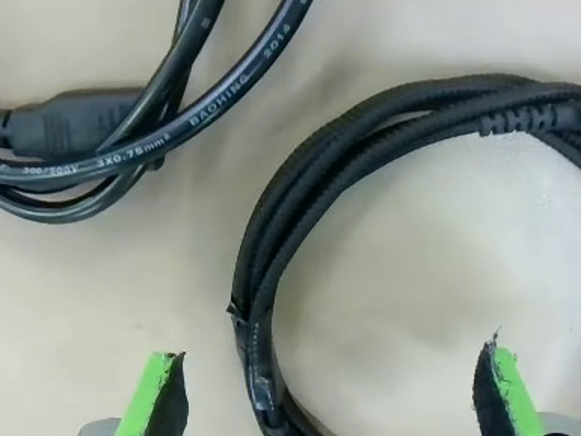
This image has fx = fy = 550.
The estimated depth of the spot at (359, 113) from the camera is 13.6 centimeters.
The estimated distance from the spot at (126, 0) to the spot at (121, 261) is 8.1 centimeters.
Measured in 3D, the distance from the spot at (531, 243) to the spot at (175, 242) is 11.0 centimeters.
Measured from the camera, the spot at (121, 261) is 17.0 centimeters away.
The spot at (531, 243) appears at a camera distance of 15.6 centimeters.
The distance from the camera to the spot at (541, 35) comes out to 13.6 centimeters.
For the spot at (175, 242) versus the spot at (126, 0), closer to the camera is the spot at (126, 0).
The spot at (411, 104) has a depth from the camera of 13.4 centimeters.
